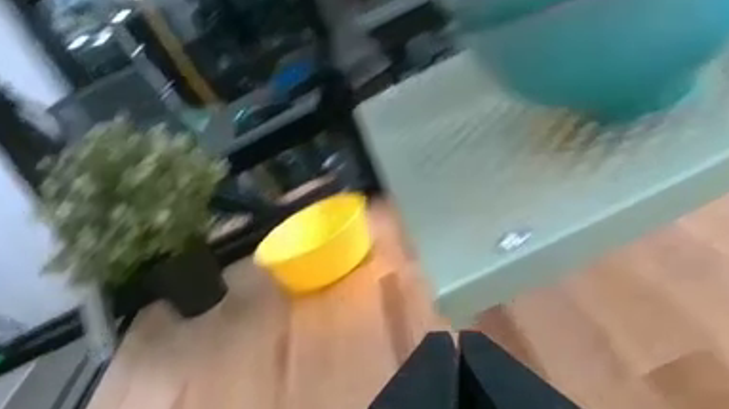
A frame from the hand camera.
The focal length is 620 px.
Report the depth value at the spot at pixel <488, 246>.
About 7.5 inches.

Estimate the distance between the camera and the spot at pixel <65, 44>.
About 138.5 inches.

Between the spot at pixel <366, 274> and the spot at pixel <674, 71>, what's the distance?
About 16.3 inches.

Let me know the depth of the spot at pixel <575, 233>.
About 6.9 inches.

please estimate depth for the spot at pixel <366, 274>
About 22.9 inches.

